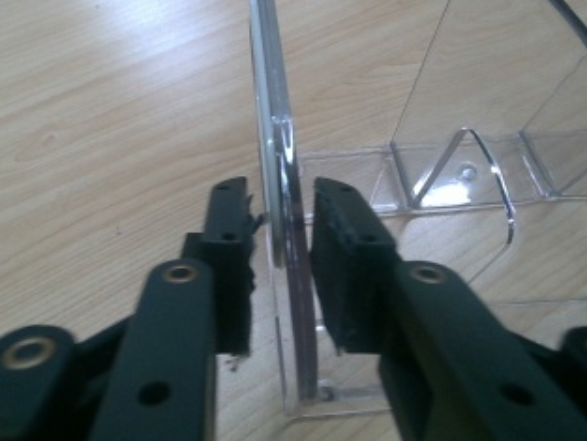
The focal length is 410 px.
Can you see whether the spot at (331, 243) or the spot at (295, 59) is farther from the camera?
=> the spot at (295, 59)
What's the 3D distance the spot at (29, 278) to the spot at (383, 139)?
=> 219 millimeters
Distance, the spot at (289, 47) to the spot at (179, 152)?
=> 119 millimeters
